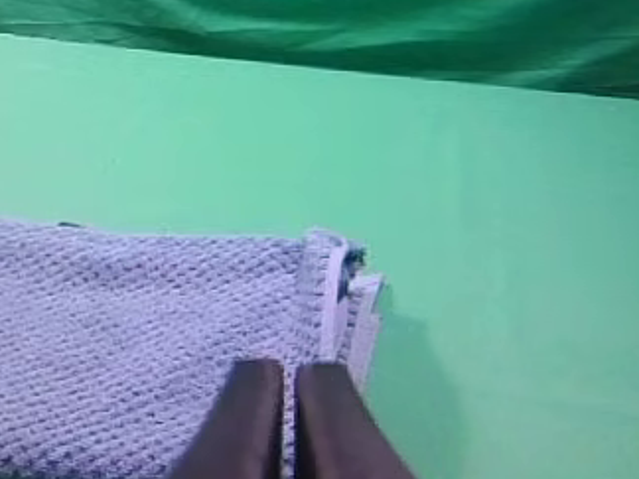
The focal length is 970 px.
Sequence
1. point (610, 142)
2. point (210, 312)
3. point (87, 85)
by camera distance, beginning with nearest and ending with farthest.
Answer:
point (210, 312), point (610, 142), point (87, 85)

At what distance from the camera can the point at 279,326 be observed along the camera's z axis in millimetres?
524

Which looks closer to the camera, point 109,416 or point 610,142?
point 109,416

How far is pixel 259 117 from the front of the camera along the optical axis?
778 mm

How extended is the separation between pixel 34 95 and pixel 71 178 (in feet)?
0.484

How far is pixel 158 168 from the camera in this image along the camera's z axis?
0.719 m

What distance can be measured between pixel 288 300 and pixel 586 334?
0.171m

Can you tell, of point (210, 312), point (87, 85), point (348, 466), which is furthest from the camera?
point (87, 85)

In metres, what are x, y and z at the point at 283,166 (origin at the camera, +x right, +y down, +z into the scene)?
(-0.027, -0.054, 0.717)

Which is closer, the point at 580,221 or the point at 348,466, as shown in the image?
the point at 348,466

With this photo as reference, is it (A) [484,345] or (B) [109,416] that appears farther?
(A) [484,345]

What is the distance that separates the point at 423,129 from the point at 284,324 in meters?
0.284

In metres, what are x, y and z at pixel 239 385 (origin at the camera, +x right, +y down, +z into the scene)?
(-0.009, 0.017, 0.113)

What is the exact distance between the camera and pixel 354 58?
0.878 metres

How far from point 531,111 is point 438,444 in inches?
13.97

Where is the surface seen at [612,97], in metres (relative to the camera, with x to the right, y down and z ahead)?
(0.246, -0.120, 0.827)

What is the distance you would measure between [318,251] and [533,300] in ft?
0.466

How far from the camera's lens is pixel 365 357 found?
0.550 meters

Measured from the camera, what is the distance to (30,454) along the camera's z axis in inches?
18.29

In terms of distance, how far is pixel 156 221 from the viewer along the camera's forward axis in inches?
26.13

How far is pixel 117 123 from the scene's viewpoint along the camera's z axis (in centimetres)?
77.9

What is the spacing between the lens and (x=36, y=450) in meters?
0.466

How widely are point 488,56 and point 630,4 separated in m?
0.122
